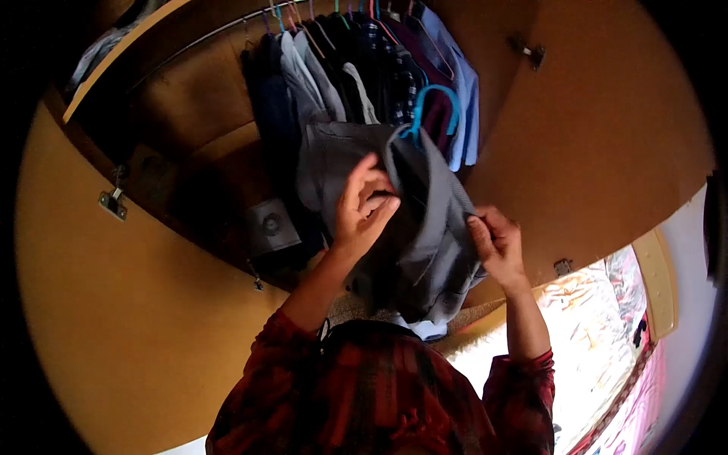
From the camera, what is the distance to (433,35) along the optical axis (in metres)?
0.381

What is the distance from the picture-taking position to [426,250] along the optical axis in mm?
299

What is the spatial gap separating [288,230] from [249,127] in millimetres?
553

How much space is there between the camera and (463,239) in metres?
0.288

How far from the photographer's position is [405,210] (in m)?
0.342

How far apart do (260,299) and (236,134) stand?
2.138 ft

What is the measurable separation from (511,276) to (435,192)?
147 mm

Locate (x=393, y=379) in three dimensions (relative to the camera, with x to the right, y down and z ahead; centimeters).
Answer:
(3.0, 18.5, 24.5)

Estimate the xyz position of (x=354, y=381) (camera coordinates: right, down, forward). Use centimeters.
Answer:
(-1.8, 18.1, 23.6)

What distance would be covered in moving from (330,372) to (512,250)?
0.269m

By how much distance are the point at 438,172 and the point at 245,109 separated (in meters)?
0.797

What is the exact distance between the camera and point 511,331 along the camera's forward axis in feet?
0.947

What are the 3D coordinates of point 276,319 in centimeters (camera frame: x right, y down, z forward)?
(-14.1, 13.5, 31.5)

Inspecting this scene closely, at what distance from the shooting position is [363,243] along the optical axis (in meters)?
0.297

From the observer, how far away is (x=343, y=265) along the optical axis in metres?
0.315

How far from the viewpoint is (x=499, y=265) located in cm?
24.8

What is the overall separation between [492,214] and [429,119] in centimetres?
33.1

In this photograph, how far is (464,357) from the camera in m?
0.775
